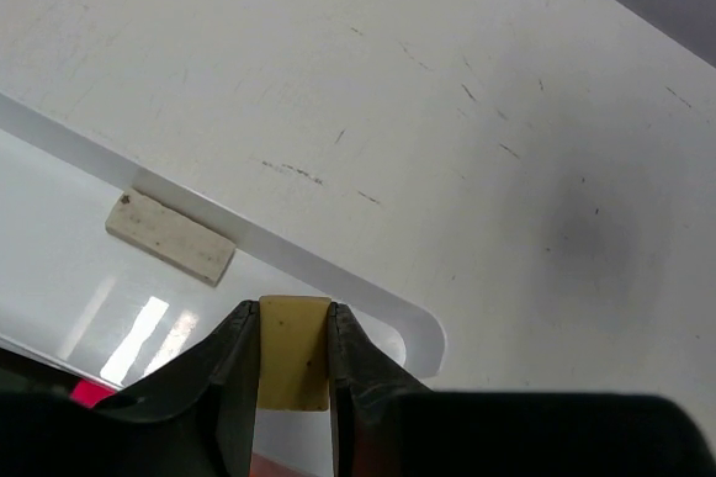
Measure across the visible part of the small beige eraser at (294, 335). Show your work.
Actual span ≈ 3.2 cm
Opposite edges: (293, 409), (295, 296)
Span in pixels = √((295 - 293)² + (409 - 296)²) = 113 px
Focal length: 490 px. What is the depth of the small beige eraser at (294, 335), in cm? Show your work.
Distance = focal length × actual span / span in pixels = 490 × 3.2 / 113 = 13.9 cm
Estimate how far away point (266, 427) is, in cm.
20.9
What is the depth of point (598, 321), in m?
0.28
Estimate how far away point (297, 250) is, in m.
0.21
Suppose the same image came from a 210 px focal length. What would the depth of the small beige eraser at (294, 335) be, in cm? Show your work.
Distance = focal length × actual span / span in pixels = 210 × 3.2 / 113 = 5.9 cm
